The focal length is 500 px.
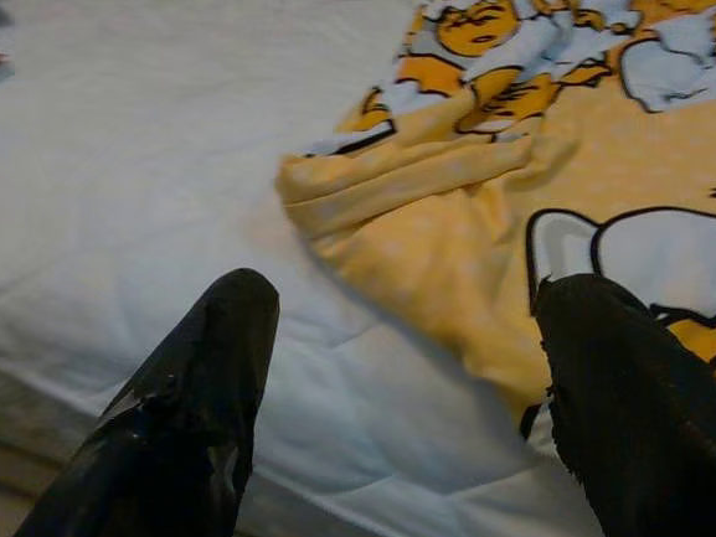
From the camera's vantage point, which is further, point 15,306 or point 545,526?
point 15,306

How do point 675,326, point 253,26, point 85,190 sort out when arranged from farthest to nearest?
point 253,26 > point 85,190 > point 675,326

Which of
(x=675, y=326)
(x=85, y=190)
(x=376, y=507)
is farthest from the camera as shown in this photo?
(x=85, y=190)

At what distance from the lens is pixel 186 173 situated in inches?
17.14

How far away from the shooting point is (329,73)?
54.7cm

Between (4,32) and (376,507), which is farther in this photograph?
(4,32)

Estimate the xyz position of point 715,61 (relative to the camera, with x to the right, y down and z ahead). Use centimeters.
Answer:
(34.7, -20.1, 47.1)

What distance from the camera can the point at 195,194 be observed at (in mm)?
414

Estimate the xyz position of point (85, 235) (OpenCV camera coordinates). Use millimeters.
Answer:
(-217, -27, 404)

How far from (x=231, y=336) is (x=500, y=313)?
21.0cm

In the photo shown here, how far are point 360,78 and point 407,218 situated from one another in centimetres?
27.9

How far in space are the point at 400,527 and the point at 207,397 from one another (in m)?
0.308

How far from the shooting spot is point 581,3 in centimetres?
59.5

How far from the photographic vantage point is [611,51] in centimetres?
48.8

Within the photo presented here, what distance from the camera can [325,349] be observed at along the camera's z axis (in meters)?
0.325

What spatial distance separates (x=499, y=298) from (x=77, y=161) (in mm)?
403

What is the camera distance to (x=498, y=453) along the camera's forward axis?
0.281 meters

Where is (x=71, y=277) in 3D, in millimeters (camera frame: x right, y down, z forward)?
(-219, 6, 390)

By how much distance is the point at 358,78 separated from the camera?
20.95 inches

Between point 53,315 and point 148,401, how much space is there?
0.387m

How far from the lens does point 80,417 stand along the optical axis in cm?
43.3

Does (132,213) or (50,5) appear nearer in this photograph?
(132,213)

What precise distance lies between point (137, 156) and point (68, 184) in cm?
6.1
